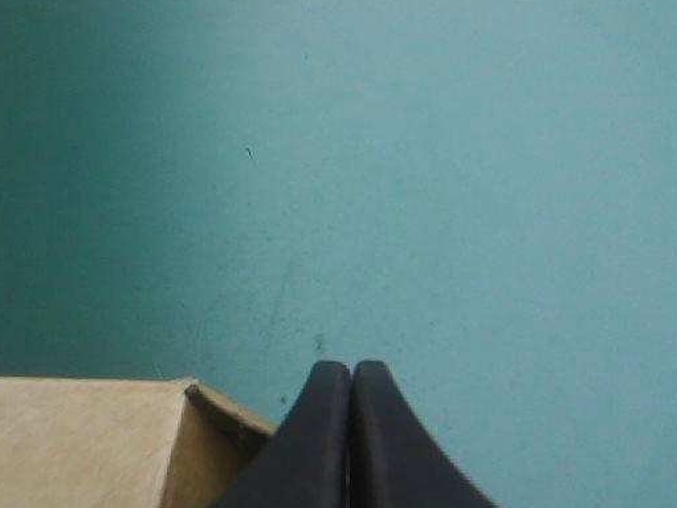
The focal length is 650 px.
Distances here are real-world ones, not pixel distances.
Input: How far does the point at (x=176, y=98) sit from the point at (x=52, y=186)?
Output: 0.102 meters
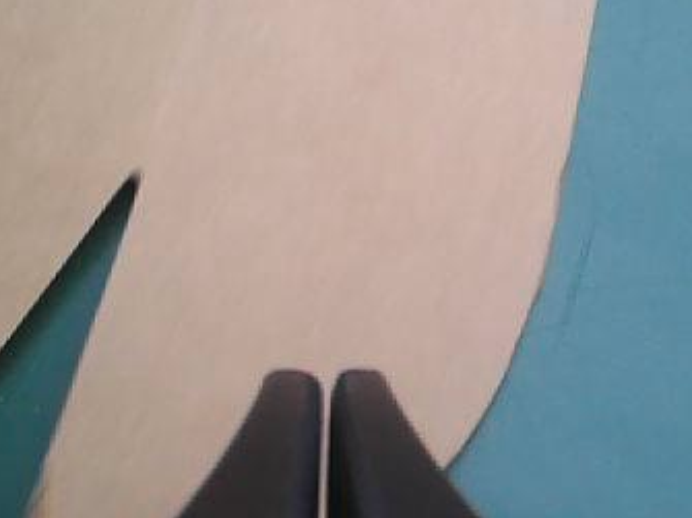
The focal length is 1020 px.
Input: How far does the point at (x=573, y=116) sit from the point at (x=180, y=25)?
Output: 0.100 meters
